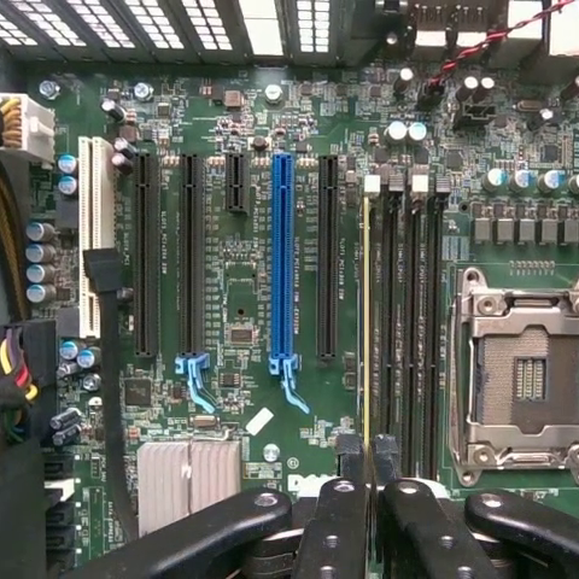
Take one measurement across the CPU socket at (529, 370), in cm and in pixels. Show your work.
Physical span ~ 8.3 cm
Edge pixels: (529, 290), (529, 468)
Apparent span = 468 - 290 = 178 px
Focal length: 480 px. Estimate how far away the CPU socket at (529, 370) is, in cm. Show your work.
Depth = focal length * physical span / apparent span = 480 * 8.3 / 178 = 22.4 cm
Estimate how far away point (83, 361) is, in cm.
20.8
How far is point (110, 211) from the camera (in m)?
0.209
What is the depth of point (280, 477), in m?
0.221
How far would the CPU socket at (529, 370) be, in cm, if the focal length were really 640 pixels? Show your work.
Depth = focal length * physical span / apparent span = 640 * 8.3 / 178 = 29.8 cm
